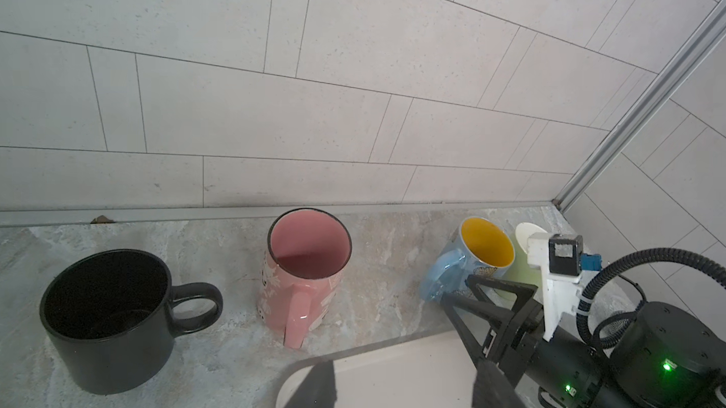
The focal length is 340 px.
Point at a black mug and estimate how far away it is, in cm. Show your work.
Position in the image: (85, 314)
Edges: (80, 260), (167, 359)
Apparent size = sqrt((167 - 80)^2 + (359 - 260)^2) = 132 px
True size: about 11.0 cm
Distance from the camera = focal length * true size / apparent size = 340 * 11.0 / 132 = 28.3 cm
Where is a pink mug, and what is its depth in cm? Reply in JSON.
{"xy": [309, 240], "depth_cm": 39.5}
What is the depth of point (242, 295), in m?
0.401
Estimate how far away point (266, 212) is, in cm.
50.2
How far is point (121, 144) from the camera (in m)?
0.398
